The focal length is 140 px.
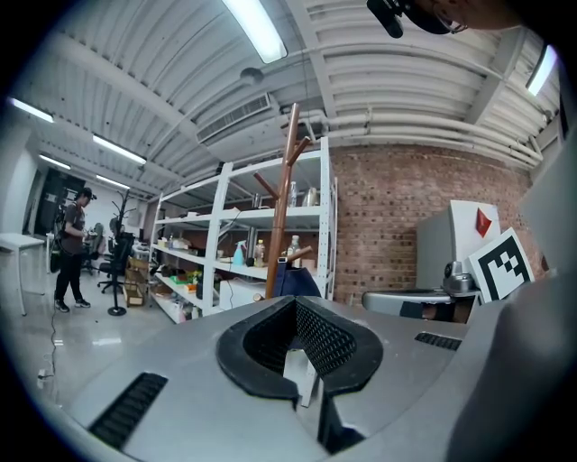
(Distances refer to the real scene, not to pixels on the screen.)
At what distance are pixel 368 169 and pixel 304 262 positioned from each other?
1.298 m

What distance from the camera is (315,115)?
3.999 feet

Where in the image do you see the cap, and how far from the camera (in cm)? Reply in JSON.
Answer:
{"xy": [296, 280], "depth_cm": 29.2}

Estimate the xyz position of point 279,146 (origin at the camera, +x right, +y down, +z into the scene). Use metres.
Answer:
(-0.177, -1.122, 1.679)

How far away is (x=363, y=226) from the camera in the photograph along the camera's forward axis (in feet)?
4.192

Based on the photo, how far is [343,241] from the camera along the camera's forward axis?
1326 millimetres

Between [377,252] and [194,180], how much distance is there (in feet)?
11.796

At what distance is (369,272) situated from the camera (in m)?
1.179

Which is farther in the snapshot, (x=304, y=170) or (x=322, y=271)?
(x=304, y=170)

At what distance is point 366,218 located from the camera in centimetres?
128.1

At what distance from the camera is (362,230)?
1.275 metres

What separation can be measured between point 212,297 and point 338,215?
4.771ft

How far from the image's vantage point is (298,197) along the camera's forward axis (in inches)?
59.26

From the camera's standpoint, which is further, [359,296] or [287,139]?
[359,296]

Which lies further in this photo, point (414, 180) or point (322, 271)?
point (414, 180)

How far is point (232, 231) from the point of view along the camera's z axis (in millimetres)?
1840

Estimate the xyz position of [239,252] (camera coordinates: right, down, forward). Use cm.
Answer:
(-41.9, 18.2, 103.6)

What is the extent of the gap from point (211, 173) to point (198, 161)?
58.1cm
